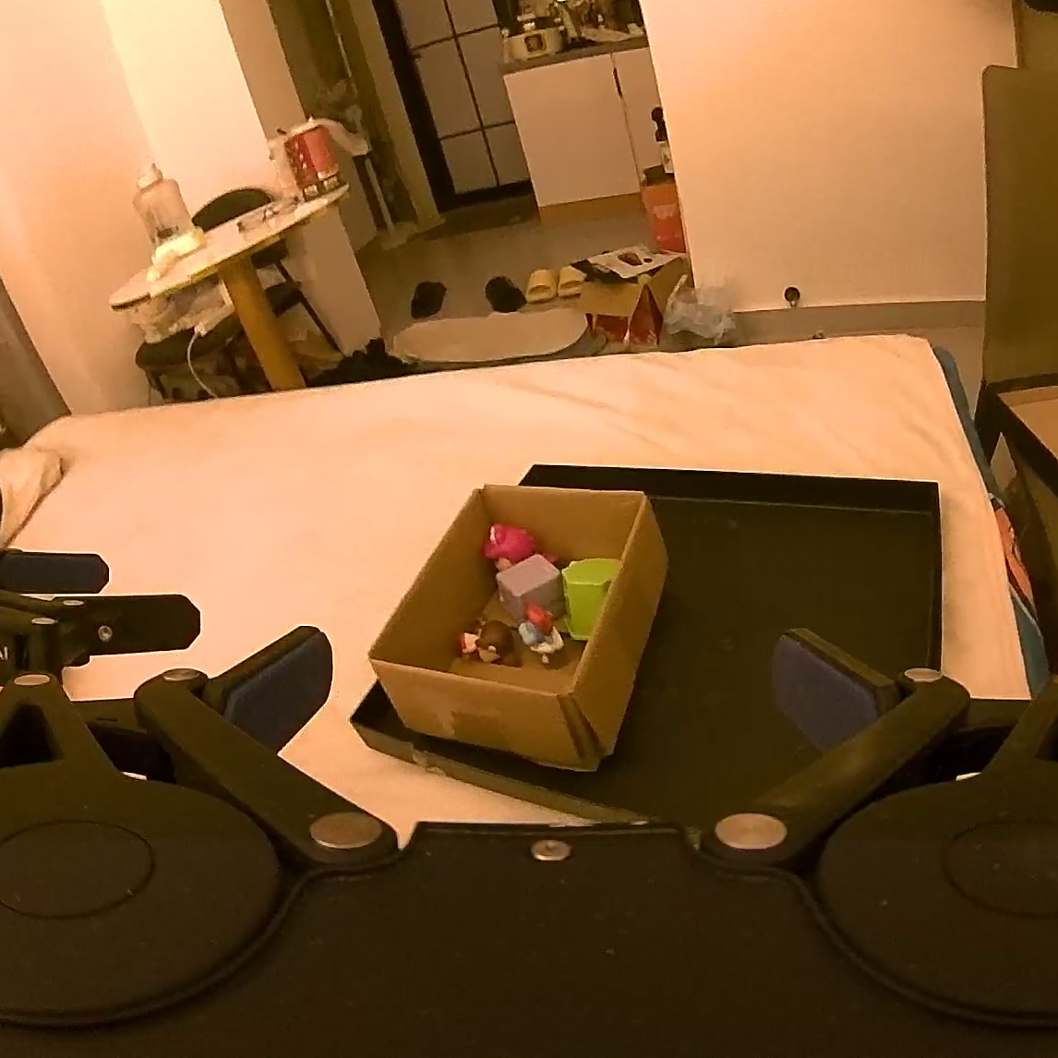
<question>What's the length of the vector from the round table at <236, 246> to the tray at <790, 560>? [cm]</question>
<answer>107.0 cm.</answer>
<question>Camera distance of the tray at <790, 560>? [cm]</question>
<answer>57.5 cm.</answer>
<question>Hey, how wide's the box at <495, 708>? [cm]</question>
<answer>18.5 cm.</answer>
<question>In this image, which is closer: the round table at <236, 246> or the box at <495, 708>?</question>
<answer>The box.</answer>
